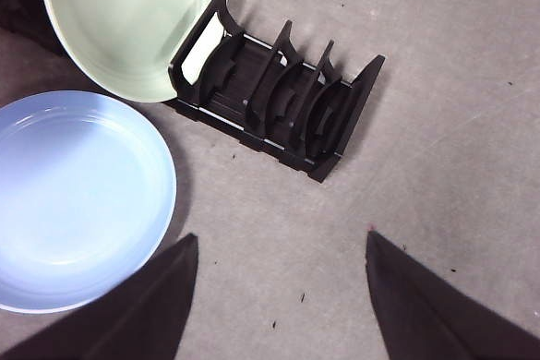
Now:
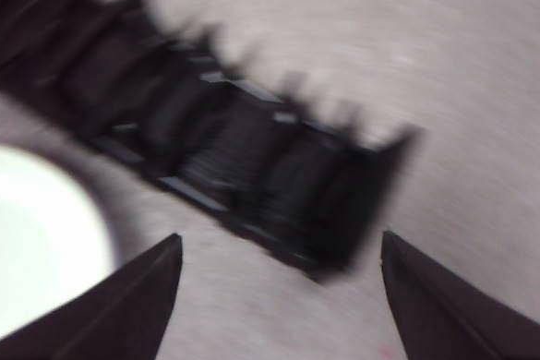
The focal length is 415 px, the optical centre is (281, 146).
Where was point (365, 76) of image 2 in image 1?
[344, 28]
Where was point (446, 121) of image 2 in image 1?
[409, 59]
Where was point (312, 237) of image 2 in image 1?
[312, 147]
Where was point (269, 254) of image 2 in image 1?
[281, 162]
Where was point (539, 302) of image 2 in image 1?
[483, 185]
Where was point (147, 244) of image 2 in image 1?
[192, 160]
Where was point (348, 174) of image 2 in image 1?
[335, 102]
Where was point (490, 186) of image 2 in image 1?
[445, 105]
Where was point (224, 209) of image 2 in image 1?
[246, 129]
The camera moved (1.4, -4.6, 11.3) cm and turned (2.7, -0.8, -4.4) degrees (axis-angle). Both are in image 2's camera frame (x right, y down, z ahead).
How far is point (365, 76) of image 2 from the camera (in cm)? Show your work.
In image 1: (344, 28)
Lens distortion: small
With the camera's turn undone = (344, 28) rotated by (-2.7, 0.8, 4.4) degrees = (357, 54)
Shift in y = 54 − 76 = -22 px
Pixels from centre = 54 − 146 = -92 px
Depth = (focal length × move down − pixels from centre × move ahead) ÷ shift = (415 × (-4.6) − (-92) × 11.3) ÷ (-22) = (-1909 − (-1039.6)) ÷ (-22) = -869.4 ÷ (-22) = 39.5 cm
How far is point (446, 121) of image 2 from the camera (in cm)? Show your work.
In image 1: (409, 59)
Lens distortion: small
With the camera's turn undone = (409, 59) rotated by (-2.7, 0.8, 4.4) degrees = (420, 89)
Shift in y = 89 − 121 = -32 px
Pixels from centre = 89 − 146 = -57 px
Depth = (focal length × move down − pixels from centre × move ahead) ÷ shift = (415 × (-4.6) − (-57) × 11.3) ÷ (-32) = (-1909 − (-644.1)) ÷ (-32) = -1264.9 ÷ (-32) = 39.5 cm
